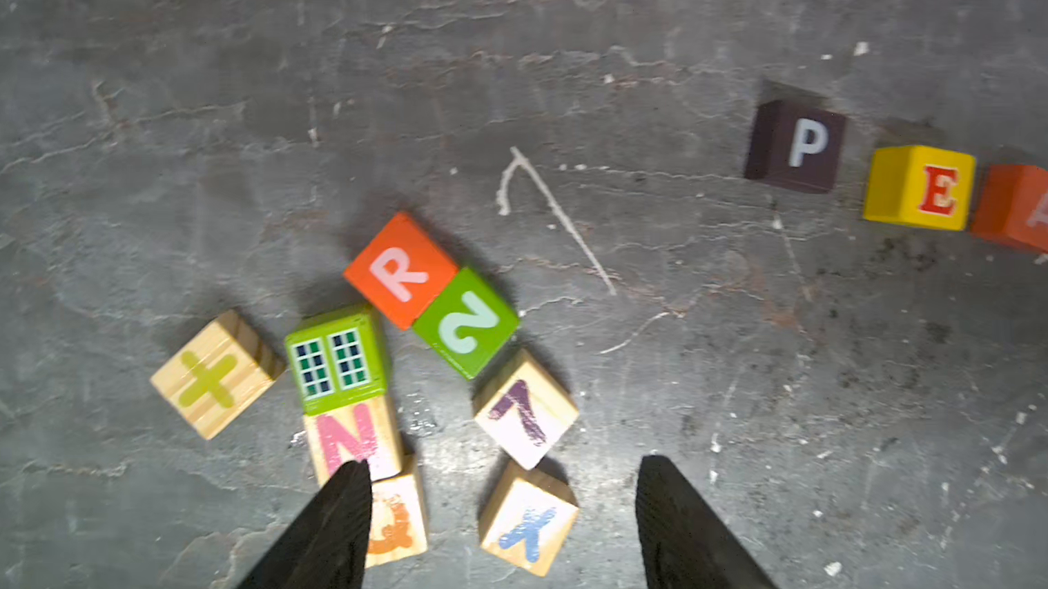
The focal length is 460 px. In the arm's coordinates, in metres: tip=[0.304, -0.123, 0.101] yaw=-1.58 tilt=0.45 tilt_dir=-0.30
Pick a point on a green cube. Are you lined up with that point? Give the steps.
Green cube: pixel (467, 324)
Going straight down, the gripper lands at: (478, 366)
Gap right in the image ≈ -0.004 m
Gap up in the image ≈ 0.015 m
Image right, in the arm's axes = (cos(yaw), sin(yaw)) = (cos(-1.58), sin(-1.58)) = (-0.009, -1.000)
Image up, in the arm's axes = (-sin(yaw), cos(yaw)) = (1.000, -0.009)
Move = gap right × image right + gap up × image up = -0.004 × (-0.009, -1.000) + 0.015 × (1.000, -0.009) = (0.015, 0.004) m
Target = tip + move = (0.304, -0.123) + (0.015, 0.004) = (0.319, -0.119) m
Distance to move = √(0.015² + 0.004²) = 0.016 m
Lined up (within 0.02 m)? 0.016 < 0.02, so yes
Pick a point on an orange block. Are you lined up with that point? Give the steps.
Orange block: pixel (1028, 201)
Going straight down, the gripper lands at: (478, 366)
Gap right in the image ≈ 0.232 m
Gap up in the image ≈ 0.057 m
Image right, in the arm's axes = (cos(yaw), sin(yaw)) = (cos(-1.58), sin(-1.58)) = (-0.009, -1.000)
Image up, in the arm's axes = (-sin(yaw), cos(yaw)) = (1.000, -0.009)
Move = gap right × image right + gap up × image up = 0.232 × (-0.009, -1.000) + 0.057 × (1.000, -0.009) = (0.055, -0.233) m
Target = tip + move = (0.304, -0.123) + (0.055, -0.233) = (0.359, -0.356) m
Distance to move = √(0.055² + (-0.233)²) = 0.239 m
Lined up (within 0.02 m)? 0.239 ≥ 0.02, so no
